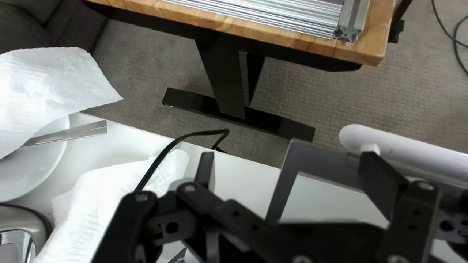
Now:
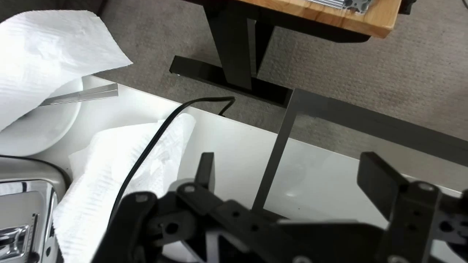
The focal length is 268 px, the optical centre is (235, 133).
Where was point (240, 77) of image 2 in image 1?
[234, 107]
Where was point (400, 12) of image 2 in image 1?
[389, 41]
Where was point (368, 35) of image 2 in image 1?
[360, 64]
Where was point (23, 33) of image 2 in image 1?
[9, 72]
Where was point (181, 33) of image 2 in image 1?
[174, 66]
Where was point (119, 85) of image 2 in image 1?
[108, 122]
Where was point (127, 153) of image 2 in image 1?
[115, 194]
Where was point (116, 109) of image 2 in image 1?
[104, 147]
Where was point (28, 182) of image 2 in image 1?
[4, 234]
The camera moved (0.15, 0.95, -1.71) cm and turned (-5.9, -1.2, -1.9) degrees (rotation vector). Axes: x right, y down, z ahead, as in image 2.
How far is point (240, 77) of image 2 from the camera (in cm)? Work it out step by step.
In image 1: (234, 107)
Lens distortion: small
Without the rotation = (234, 107) rotated by (5.9, 1.2, 1.9) degrees = (241, 79)
Shift in y = 79 − 77 = 2 px, too small to triangulate
Estimated depth ≈ 95.4 cm
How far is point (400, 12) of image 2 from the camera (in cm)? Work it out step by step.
In image 1: (389, 41)
Lens distortion: small
Without the rotation = (389, 41) rotated by (5.9, 1.2, 1.9) degrees = (407, 13)
Shift in x = 407 − 400 = 7 px, too small to triangulate
Estimated depth ≈ 50.9 cm
